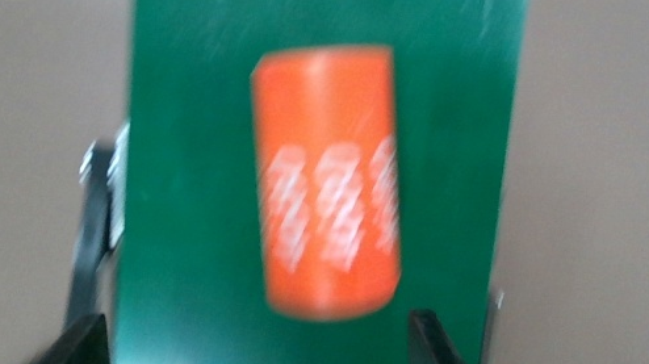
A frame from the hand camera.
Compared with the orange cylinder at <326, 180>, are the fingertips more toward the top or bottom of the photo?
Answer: bottom
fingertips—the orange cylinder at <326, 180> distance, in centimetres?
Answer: 5.1 centimetres
